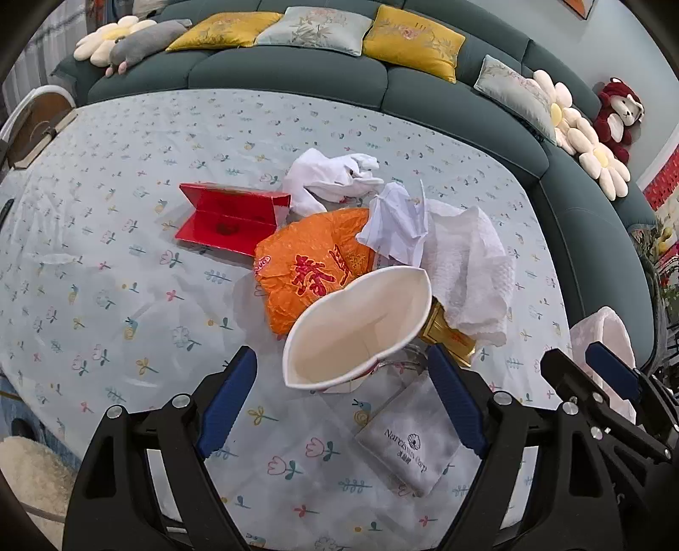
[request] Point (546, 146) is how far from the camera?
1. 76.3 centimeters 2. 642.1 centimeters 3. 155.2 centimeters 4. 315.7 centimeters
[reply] 1
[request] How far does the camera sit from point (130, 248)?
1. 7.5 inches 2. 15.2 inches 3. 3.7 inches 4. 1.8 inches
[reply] 1
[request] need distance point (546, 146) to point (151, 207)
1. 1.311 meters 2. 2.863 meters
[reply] 1
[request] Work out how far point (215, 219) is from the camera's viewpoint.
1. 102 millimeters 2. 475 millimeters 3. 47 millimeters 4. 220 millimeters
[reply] 4
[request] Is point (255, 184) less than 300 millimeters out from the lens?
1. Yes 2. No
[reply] 1
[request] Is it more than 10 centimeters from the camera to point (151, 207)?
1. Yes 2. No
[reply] 1
